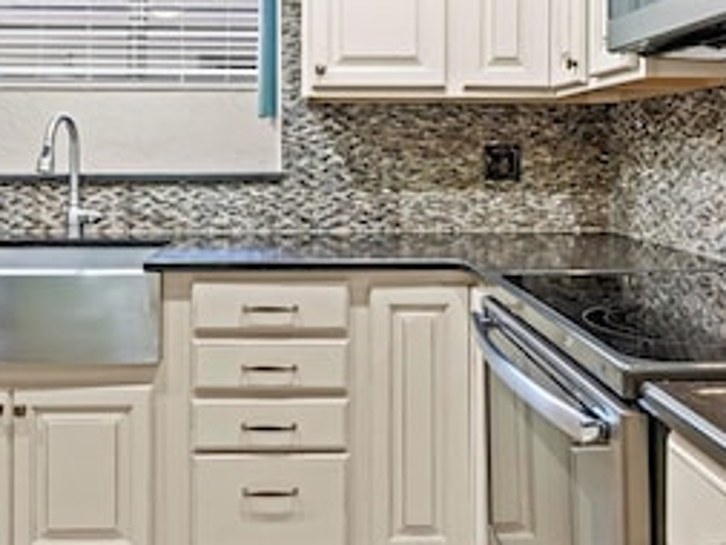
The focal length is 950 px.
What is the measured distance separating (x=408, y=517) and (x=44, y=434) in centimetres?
99

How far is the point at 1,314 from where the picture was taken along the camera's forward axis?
2.42 meters

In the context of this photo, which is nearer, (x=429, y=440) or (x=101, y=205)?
(x=429, y=440)

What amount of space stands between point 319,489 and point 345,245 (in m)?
0.72

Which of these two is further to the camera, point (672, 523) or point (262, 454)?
point (262, 454)

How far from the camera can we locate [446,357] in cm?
257

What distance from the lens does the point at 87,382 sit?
250 cm

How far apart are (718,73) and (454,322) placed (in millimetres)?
908

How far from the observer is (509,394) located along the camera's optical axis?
1.82m

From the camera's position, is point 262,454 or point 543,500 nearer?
point 543,500

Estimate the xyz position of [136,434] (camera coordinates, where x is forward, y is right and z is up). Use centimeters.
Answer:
(253, -60, -42)

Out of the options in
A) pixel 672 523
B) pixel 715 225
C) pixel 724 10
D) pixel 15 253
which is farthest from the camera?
pixel 15 253

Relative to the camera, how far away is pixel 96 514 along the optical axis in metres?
2.54

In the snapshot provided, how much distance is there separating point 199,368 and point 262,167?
0.99m

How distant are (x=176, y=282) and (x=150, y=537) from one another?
68 centimetres

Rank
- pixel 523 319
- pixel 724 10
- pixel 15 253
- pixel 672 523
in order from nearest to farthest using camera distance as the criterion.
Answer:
pixel 672 523 → pixel 724 10 → pixel 523 319 → pixel 15 253

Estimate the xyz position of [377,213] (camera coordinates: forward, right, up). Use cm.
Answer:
(313, 4, 20)

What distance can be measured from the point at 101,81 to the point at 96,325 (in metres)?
1.21

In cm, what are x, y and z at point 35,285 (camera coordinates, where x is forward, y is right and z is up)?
(242, -84, -3)

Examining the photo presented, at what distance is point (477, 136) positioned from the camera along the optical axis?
3.12 meters

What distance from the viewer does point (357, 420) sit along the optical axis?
2.58 m

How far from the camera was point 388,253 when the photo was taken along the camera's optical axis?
264 centimetres

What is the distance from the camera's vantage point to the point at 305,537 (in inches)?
102
